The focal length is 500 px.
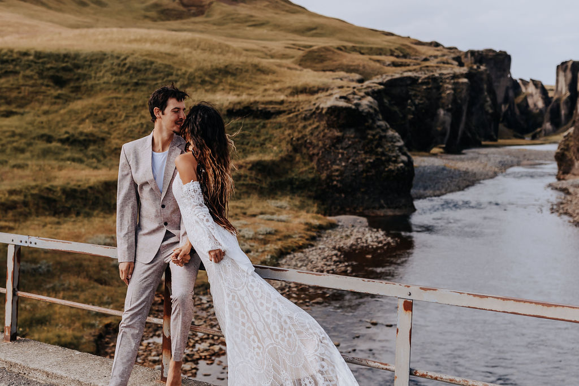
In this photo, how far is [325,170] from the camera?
103 ft

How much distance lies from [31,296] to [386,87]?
6684cm

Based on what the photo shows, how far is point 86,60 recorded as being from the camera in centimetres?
4216

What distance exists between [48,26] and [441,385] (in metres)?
72.0

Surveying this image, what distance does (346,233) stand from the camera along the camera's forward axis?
25438 mm

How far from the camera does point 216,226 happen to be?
3.52 metres

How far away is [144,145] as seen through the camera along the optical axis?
3.93m

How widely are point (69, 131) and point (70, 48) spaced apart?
50.9 feet

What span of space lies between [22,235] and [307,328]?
3010 millimetres

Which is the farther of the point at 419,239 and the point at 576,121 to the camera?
the point at 576,121

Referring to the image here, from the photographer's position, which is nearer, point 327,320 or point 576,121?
point 327,320

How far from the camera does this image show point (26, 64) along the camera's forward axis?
3934cm

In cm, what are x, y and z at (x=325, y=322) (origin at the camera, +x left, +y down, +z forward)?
(-102, 362, 1399)

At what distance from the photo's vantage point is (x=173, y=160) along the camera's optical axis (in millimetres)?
3906

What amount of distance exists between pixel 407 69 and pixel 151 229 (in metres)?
80.5

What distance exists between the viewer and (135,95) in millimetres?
39219

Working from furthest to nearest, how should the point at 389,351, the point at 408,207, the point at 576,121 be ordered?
1. the point at 576,121
2. the point at 408,207
3. the point at 389,351

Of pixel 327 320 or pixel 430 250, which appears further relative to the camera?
pixel 430 250

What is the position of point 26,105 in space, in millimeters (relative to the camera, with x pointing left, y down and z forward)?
(18226, -6030, 34781)

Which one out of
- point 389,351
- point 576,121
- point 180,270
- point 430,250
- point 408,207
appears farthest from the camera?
point 576,121

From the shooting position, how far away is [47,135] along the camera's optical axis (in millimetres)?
31234

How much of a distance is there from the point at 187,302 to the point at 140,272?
50 cm

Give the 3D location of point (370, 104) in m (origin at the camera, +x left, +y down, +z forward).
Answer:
(-5.37, -5.83, 33.22)
